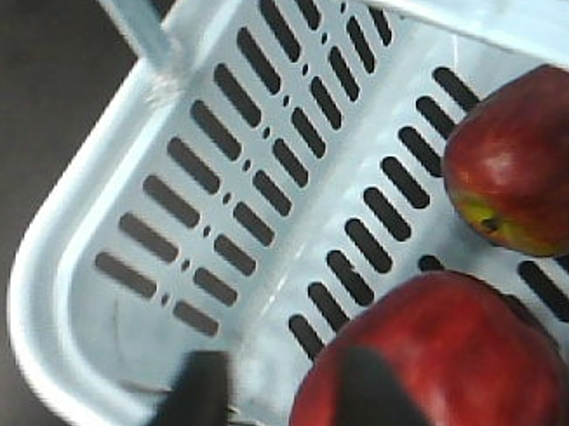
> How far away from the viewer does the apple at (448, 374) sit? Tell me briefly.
25.7 centimeters from the camera.
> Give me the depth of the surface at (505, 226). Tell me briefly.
I'd estimate 32.5 centimeters.
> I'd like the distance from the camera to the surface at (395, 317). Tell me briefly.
The depth is 27.6 centimeters.
